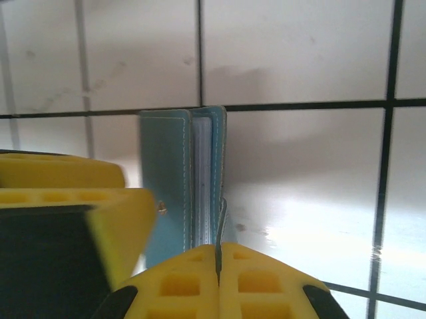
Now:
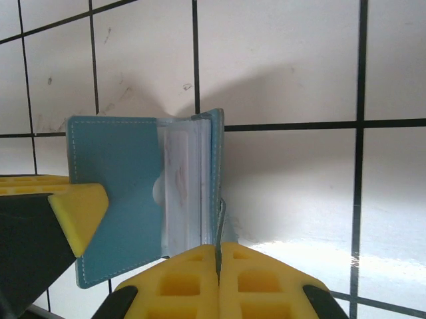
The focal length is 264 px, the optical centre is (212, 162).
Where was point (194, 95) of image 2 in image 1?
[197, 70]
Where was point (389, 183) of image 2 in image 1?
[419, 170]
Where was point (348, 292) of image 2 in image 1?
[366, 288]
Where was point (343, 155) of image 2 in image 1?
[367, 139]
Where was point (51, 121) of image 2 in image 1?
[34, 100]
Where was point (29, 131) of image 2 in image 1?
[7, 112]
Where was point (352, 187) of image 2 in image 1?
[376, 175]
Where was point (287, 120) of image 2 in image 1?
[304, 99]
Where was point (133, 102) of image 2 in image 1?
[126, 78]
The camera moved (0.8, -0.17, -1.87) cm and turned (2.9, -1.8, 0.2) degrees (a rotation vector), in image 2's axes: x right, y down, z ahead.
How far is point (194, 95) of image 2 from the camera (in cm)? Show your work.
Match in image 1: (197, 70)
Lens distortion: small
With the camera's turn undone = (197, 70) rotated by (-2.9, 1.8, -0.2) degrees = (205, 85)
Parallax in x = 205 − 194 = 11 px
Pixels from centre = 205 − 212 = -7 px
Depth = (focal length × move right − pixels from centre × move ahead) / parallax = (264 × 0.8 − (-7) × (-1.87)) / 11 = (211.2 − 13.09) / 11 = 198.11 / 11 = 18.0 cm
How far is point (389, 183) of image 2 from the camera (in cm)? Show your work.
Match in image 1: (419, 170)
Lens distortion: small
With the camera's turn undone = (419, 170) rotated by (-2.9, 1.8, -0.2) degrees = (433, 183)
Parallax in x = 433 − 389 = 44 px
Pixels from centre = 433 − 212 = 221 px
Depth = (focal length × move right − pixels from centre × move ahead) / parallax = (264 × 0.8 − 221 × (-1.87)) / 44 = (211.2 − (-413.27)) / 44 = 624.47 / 44 = 14.2 cm
